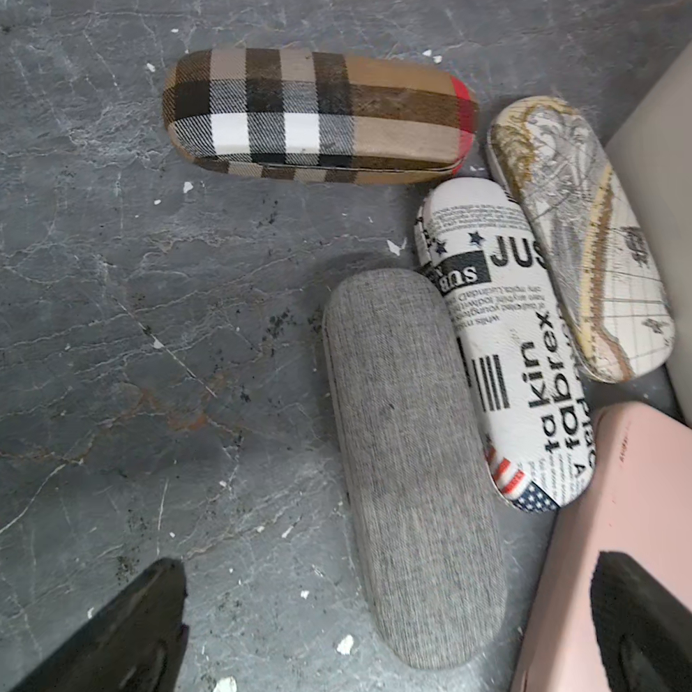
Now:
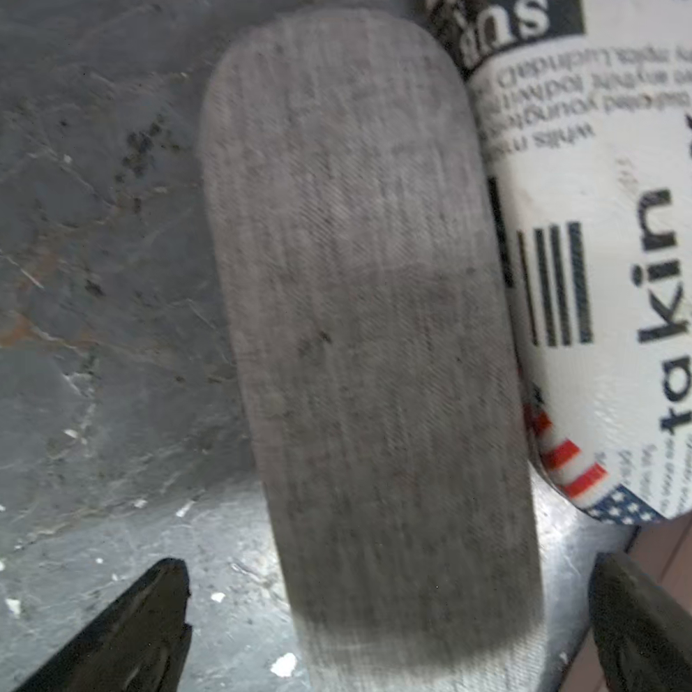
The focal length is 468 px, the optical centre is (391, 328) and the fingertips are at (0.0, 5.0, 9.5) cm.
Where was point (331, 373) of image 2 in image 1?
[394, 423]
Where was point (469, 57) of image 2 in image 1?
[444, 288]
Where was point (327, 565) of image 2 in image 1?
[393, 526]
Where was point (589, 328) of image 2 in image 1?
[507, 401]
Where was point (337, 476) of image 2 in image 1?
[398, 474]
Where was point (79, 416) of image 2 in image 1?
[229, 472]
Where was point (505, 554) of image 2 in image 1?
[481, 518]
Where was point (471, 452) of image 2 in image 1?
[460, 462]
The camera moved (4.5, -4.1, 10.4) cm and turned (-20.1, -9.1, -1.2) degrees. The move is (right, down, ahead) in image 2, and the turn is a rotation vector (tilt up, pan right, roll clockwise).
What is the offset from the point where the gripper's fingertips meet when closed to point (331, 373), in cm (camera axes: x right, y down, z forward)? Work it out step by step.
Same point in image 1: (394, 423)
Lens distortion: small
With the camera's turn undone = (394, 423) rotated by (20.1, 9.1, 1.2) degrees = (469, 258)
Shift in x = 469 - 331 = 138 px
Pixels from centre = 469 - 391 = 78 px
Depth = (focal length × move right - pixels from centre × move ahead) / shift = (468 × 4.5 - 78 × 10.4) / 138 = (2106 - 811.2) / 138 = 1294.8 / 138 = 9.4 cm
Right of the camera = (x - centre x) × depth / focal length = (331 - 391) × 9.4 / 468 = -1.2 cm
Down from the camera = (y - centre y) × depth / focal length = (373 - 328) × 9.4 / 468 = 0.9 cm
From the fingertips = (right, down, depth) - fingertips = (-1.2, 0.9, 9.4) - (0.0, 5.0, 9.5) = (-1.2, -4.1, -0.1) cm
Between the fingers? no
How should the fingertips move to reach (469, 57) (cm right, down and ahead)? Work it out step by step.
Same point in image 1: (444, 288)
Lens distortion: small
With the camera's turn undone = (444, 288) rotated by (20.1, 9.1, 1.2) degrees = (534, 107)
Shift in x = 534 - 469 = 65 px
Pixels from centre = 534 - 391 = 143 px
Depth = (focal length × move right - pixels from centre × move ahead) / shift = (468 × 4.5 - 143 × 10.4) / 65 = (2106 - 1487.2) / 65 = 618.8 / 65 = 9.5 cm
Right of the camera ≈ 1.6 cm
Down from the camera ≈ -5.2 cm
From the fingertips = (right, down, depth) - fingertips = (1.6, -5.2, 9.5) - (0.0, 5.0, 9.5) = (1.6, -10.2, 0.0) cm
Between the fingers? no
